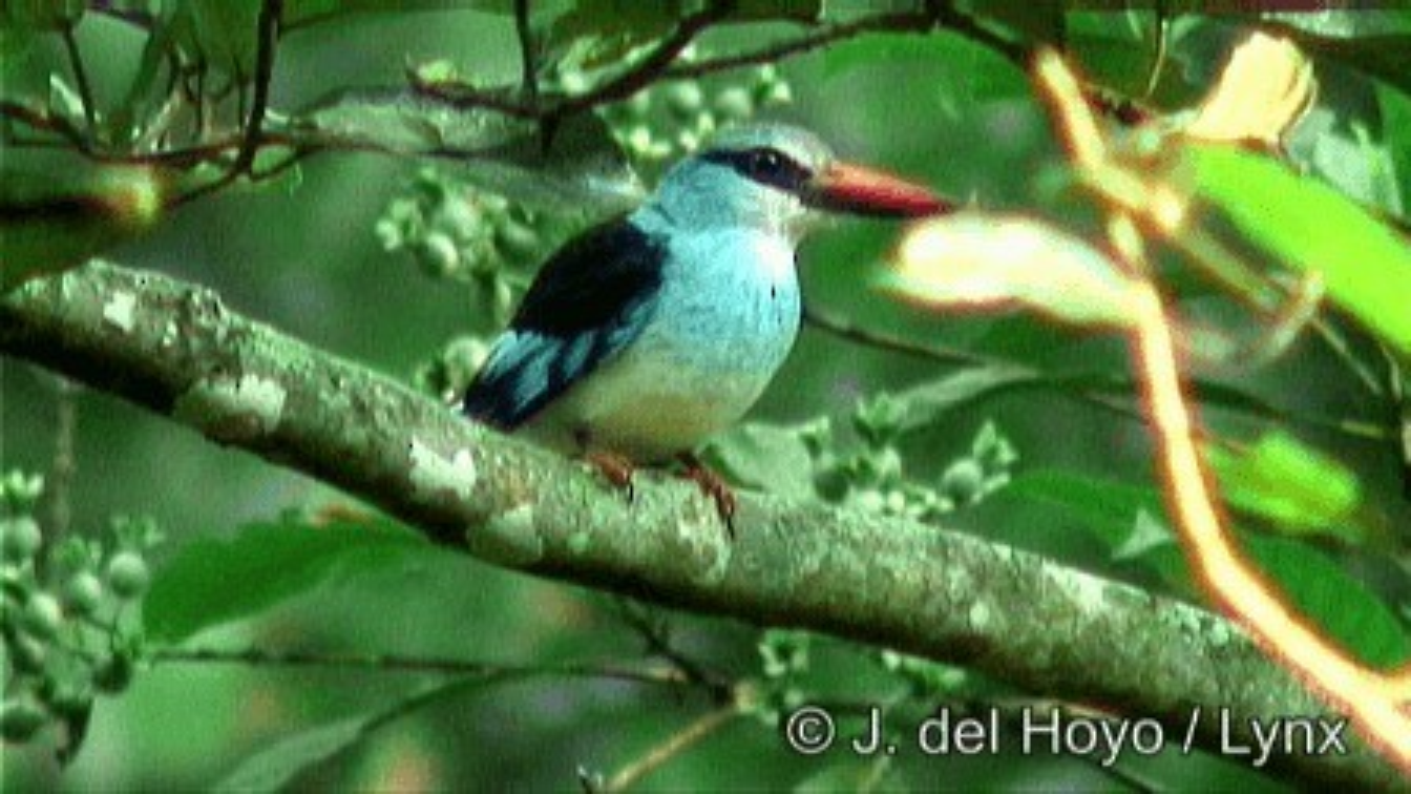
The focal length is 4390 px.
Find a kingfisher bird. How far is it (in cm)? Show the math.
Position in the image: (678, 307)
Edge pixels: (521, 433), (836, 162)
Span in pixels = √((836 - 521)² + (433 - 162)²) = 416 px
Physical span ≈ 14.8 cm
Depth = focal length × physical span / span in pixels = 4390 × 14.8 / 416 = 156.2 cm
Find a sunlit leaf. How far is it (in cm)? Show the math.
Position in the image: (266, 571)
Edge pixels: (143, 606), (417, 537)
Span in pixels = √((417 - 143)² + (606 - 537)²) = 283 px
Physical span ≈ 9.3 cm
Depth = focal length × physical span / span in pixels = 4390 × 9.3 / 283 = 144.3 cm
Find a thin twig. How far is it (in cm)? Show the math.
Position in the image: (404, 663)
Edge pixels: (152, 656), (688, 682)
Span in pixels = √((688 - 152)² + (682 - 656)²) = 537 px
Physical span ≈ 18.2 cm
Depth = focal length × physical span / span in pixels = 4390 × 18.2 / 537 = 148.8 cm
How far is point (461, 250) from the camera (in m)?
1.492
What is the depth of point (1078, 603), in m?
1.296
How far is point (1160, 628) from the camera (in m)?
1.306
